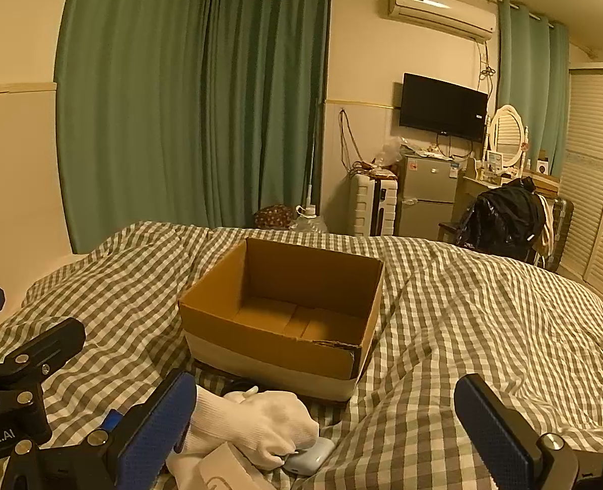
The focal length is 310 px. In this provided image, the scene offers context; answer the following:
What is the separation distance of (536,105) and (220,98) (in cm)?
261.8

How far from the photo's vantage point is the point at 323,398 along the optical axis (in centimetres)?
32.3

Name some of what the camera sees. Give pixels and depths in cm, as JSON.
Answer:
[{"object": "pale blue case", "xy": [310, 457], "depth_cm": 23.8}, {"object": "open cardboard box", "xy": [277, 343], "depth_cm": 30.0}, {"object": "checked duvet", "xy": [478, 348], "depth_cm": 29.3}]

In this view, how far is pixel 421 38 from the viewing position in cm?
191.5

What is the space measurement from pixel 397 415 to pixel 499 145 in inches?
102.33

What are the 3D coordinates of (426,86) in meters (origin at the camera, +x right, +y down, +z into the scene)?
(0.904, -1.229, 1.991)

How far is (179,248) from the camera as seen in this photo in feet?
1.89

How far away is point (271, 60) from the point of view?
6.821 ft

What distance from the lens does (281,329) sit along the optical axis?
447 mm

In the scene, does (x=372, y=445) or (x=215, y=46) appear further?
(x=215, y=46)

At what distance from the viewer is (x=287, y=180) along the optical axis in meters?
2.47

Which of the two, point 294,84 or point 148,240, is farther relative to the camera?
point 294,84

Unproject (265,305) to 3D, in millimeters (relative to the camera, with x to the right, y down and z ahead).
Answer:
(-60, 98, 498)

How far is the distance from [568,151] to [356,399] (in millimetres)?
3077

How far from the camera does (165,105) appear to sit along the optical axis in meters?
1.51

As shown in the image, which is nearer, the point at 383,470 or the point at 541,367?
the point at 383,470

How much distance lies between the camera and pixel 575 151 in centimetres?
187.9

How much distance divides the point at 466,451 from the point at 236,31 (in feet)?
8.66
